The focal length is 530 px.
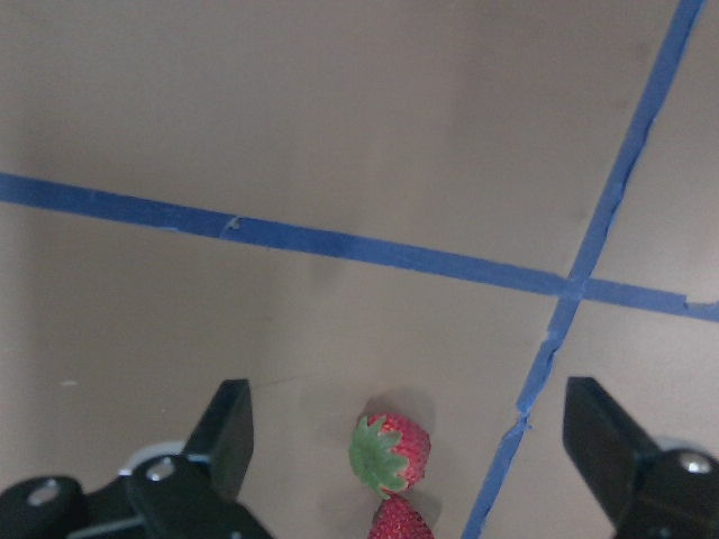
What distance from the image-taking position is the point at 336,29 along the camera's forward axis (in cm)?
16.8

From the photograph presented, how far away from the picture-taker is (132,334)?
19.5 centimetres

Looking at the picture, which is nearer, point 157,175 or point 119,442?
point 157,175

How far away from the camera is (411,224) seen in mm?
196

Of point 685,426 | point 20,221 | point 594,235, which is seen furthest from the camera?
point 685,426

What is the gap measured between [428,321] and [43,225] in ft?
0.470

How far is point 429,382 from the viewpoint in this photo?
223 millimetres

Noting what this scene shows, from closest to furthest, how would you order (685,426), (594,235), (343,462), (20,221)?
(20,221)
(594,235)
(343,462)
(685,426)

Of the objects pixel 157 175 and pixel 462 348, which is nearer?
pixel 157 175

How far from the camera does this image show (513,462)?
0.810ft

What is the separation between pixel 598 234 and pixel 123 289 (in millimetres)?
182

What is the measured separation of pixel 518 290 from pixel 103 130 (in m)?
0.161

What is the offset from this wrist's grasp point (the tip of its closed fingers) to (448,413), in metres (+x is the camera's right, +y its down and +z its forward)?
(0.024, 0.026, 0.071)

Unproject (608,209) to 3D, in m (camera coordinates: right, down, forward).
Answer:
(0.094, -0.023, 0.205)

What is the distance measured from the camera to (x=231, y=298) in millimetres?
196

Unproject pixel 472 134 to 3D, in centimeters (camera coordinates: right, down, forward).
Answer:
(3.7, -4.7, 18.7)

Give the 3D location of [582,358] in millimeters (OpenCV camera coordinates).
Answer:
(94, 40, 231)

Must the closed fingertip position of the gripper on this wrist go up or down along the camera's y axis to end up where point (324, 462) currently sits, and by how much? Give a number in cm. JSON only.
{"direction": "down", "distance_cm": 4.7}

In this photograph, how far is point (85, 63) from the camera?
16.1 centimetres

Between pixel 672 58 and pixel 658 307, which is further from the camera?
pixel 658 307

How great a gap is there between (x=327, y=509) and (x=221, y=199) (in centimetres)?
15.0

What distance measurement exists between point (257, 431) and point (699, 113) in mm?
214

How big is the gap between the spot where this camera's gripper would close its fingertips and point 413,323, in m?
0.055

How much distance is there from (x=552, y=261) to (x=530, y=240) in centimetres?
1.4

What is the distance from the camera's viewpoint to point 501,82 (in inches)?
7.16

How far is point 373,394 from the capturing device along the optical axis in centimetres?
22.1

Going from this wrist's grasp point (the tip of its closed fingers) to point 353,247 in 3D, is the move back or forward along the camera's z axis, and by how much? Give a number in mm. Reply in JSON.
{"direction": "forward", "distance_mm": 36}
